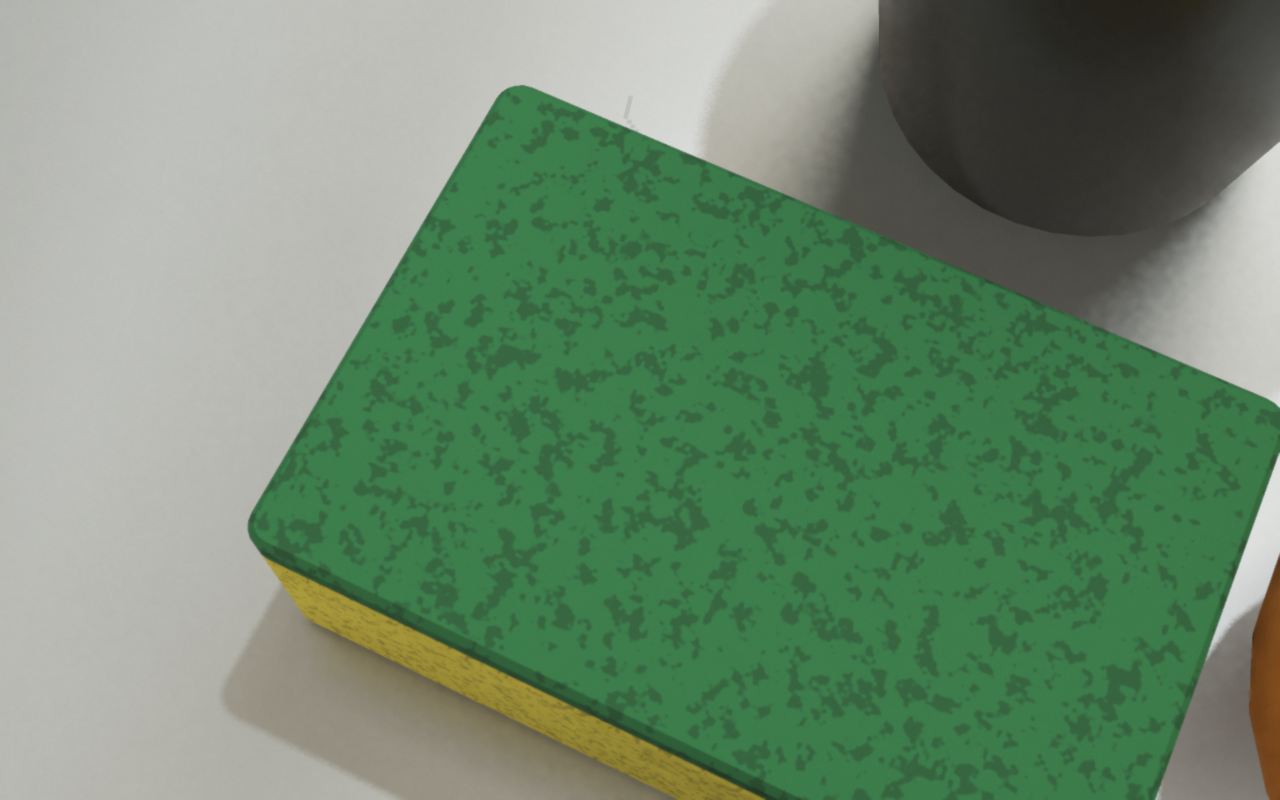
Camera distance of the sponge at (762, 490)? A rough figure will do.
21 cm.
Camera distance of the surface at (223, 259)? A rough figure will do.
26 cm.
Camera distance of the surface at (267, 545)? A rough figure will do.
20 cm.
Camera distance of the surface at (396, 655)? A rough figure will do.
23 cm.
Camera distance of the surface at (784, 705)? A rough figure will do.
20 cm.
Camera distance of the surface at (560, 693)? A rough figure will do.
20 cm.
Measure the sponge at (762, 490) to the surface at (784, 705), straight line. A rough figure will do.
3 cm.
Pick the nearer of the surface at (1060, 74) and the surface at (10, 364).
The surface at (1060, 74).
